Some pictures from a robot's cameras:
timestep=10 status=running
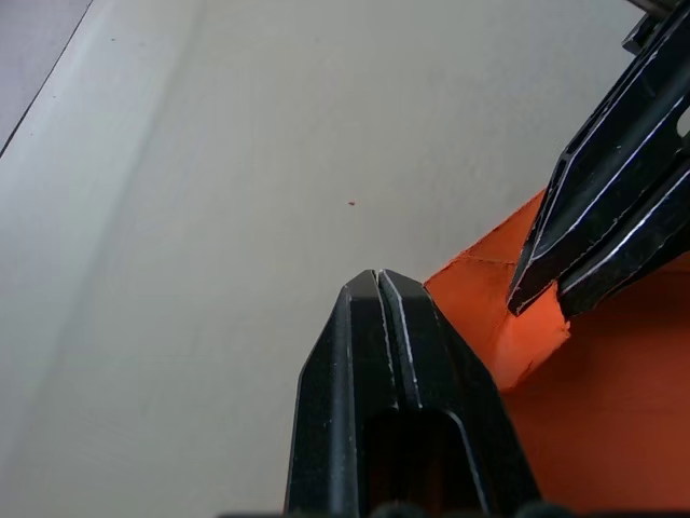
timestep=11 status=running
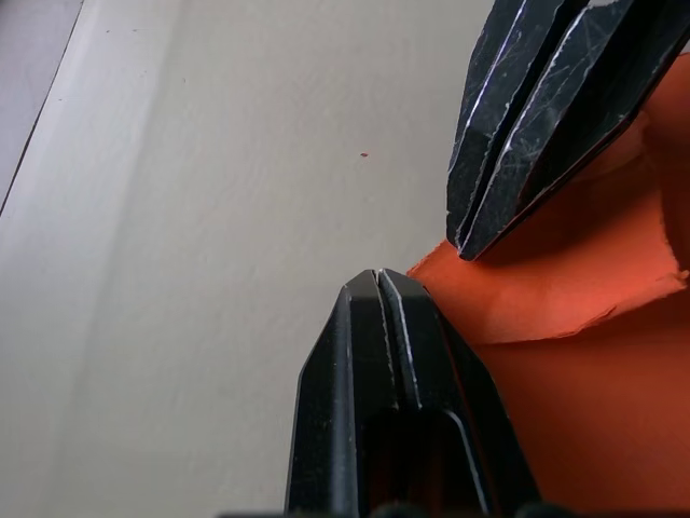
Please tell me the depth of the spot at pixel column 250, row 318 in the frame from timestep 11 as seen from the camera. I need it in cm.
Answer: 11 centimetres
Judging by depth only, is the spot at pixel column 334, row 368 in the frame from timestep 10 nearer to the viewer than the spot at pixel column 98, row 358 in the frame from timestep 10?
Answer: yes
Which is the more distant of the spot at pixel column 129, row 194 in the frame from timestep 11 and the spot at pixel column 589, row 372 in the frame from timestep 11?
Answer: the spot at pixel column 129, row 194 in the frame from timestep 11
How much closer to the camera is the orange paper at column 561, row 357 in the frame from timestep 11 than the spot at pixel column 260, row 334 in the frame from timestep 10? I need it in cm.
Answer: 3 centimetres
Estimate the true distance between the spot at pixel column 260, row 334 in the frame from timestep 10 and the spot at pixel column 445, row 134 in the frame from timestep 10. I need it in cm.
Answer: 9 centimetres
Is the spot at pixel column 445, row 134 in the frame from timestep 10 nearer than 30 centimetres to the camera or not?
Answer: yes
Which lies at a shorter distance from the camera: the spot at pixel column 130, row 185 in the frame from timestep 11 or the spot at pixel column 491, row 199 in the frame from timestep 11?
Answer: the spot at pixel column 491, row 199 in the frame from timestep 11
